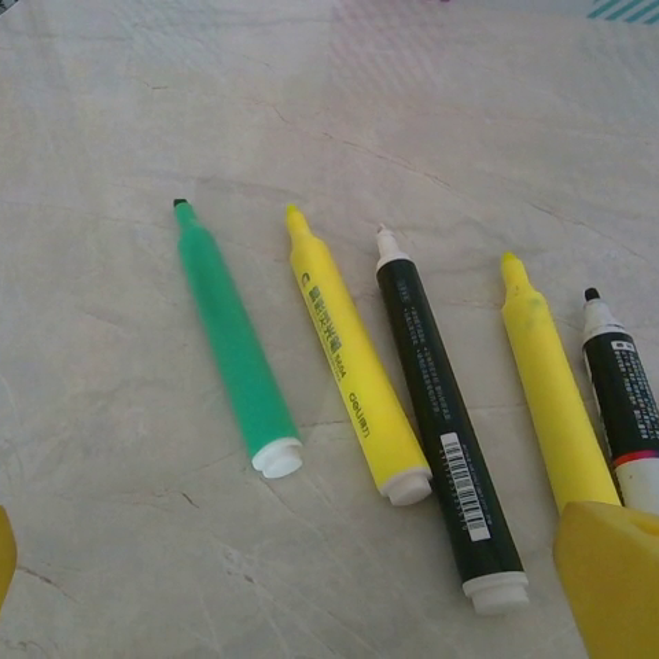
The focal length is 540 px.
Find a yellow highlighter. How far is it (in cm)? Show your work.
Position in the image: (350, 357)
Endpoints: (328, 363), (372, 346)
Size in pixels = sqrt((372 - 328)**2 + (363 - 346)**2) = 47 px
True size ~ 1.5 cm
Distance = focal length * true size / size in pixels = 540 * 1.5 / 47 = 17.2 cm
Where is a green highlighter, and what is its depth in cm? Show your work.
Position in the image: (236, 343)
Endpoints: (210, 346), (254, 329)
Size in pixels = sqrt((254 - 210)**2 + (346 - 329)**2) = 47 px
True size ~ 1.5 cm
Distance = focal length * true size / size in pixels = 540 * 1.5 / 47 = 17.2 cm
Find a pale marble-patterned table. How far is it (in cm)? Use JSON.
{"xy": [54, 275], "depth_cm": 20.5}
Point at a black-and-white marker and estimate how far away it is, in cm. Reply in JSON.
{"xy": [623, 398], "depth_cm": 15.9}
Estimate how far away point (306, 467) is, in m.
0.16
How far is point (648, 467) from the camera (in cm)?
14.4
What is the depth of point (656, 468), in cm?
14.4
